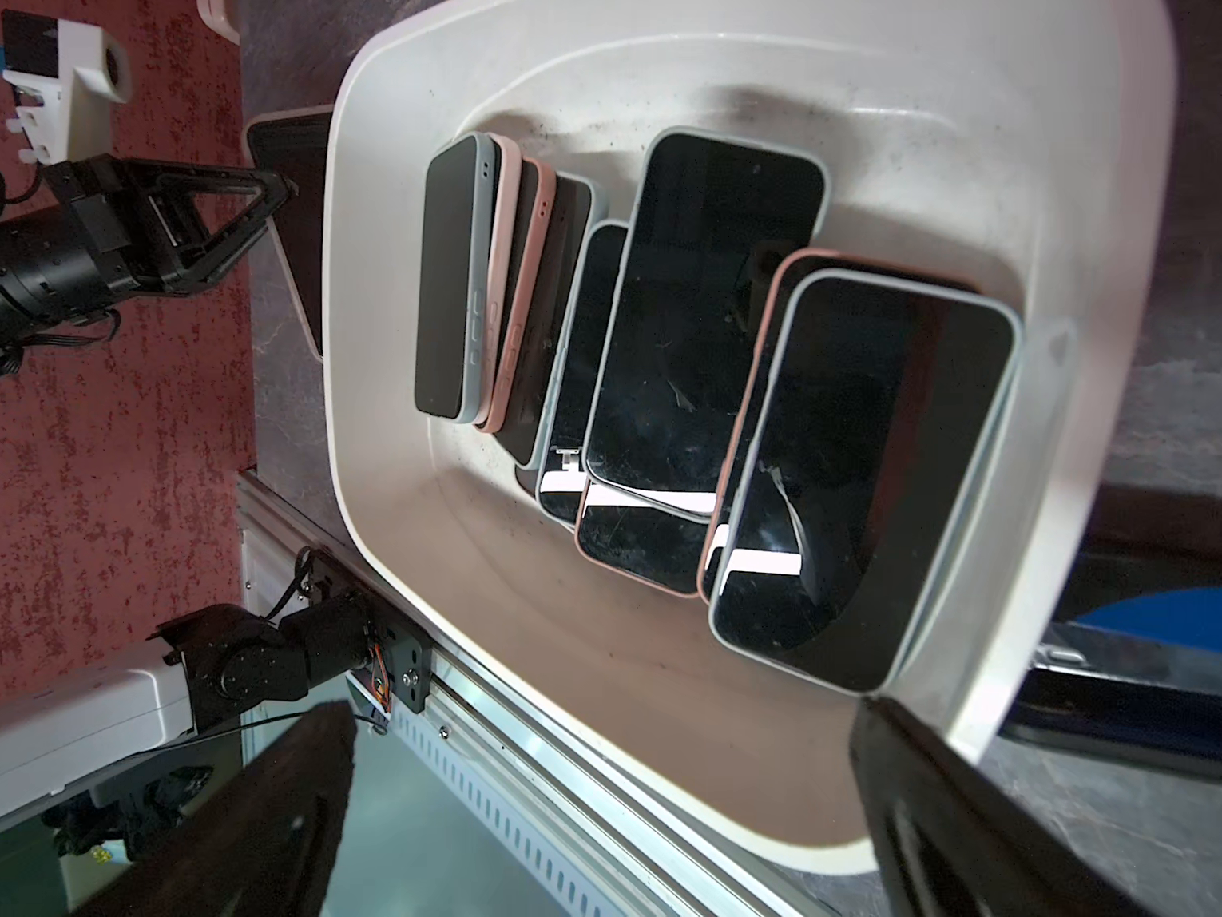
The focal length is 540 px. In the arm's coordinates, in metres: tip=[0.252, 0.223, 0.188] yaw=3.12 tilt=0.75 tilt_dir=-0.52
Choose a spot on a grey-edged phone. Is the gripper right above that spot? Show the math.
Grey-edged phone: at (458, 180)
Spot straight below the gripper: (840, 527)
Error right in the image ~ -0.209 m
Error up in the image ~ 0.152 m
Image right, in the arm's axes = (cos(yaw), sin(yaw)) = (cos(3.12), sin(3.12)) = (-1.000, 0.022)
Image up, in the arm's axes = (-sin(yaw), cos(yaw)) = (-0.022, -1.000)
Move = error right * image right + error up * image up = -0.209 * (-1.000, 0.022) + 0.152 * (-0.022, -1.000) = (0.206, -0.157) m
Goal = tip + move = (0.252, 0.223) + (0.206, -0.157) = (0.458, 0.066) m
Distance to move = sqrt(0.206**2 + (-0.157)**2) = 0.259 m
Lined up (within 0.02 m)? 0.259 >= 0.02, so no
